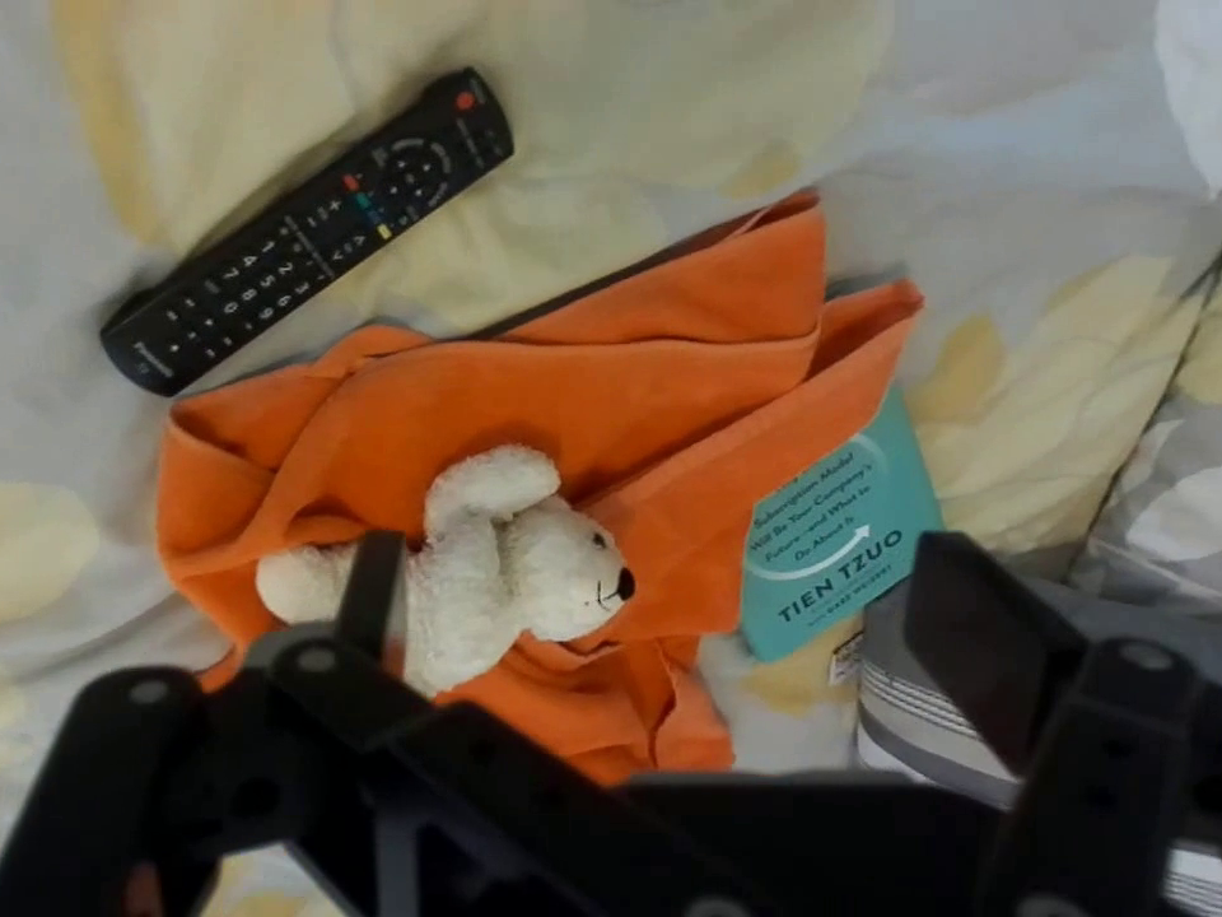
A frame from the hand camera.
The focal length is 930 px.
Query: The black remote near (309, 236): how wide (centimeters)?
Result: 4.8 cm
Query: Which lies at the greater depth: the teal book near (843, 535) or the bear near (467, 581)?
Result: the teal book
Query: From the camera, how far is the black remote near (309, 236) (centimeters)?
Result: 44.0 cm
